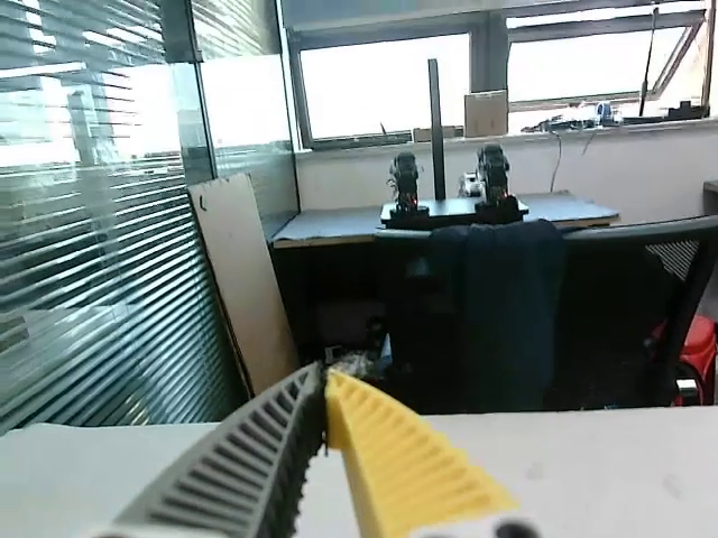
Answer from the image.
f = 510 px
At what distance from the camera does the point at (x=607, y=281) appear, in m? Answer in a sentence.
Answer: I'd estimate 0.82 m.
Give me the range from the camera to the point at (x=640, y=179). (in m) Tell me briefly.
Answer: About 2.16 m from the camera.
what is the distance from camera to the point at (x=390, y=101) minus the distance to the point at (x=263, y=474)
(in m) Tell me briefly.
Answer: by 2.27 m
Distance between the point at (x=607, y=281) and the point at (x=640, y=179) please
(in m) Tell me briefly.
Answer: About 1.60 m apart.
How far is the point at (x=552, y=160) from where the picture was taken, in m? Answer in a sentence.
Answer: It's about 2.17 m away.
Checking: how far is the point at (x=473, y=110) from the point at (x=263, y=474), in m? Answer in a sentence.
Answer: I'd say 2.28 m.
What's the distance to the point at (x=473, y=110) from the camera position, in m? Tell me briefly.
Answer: 2.19 m.
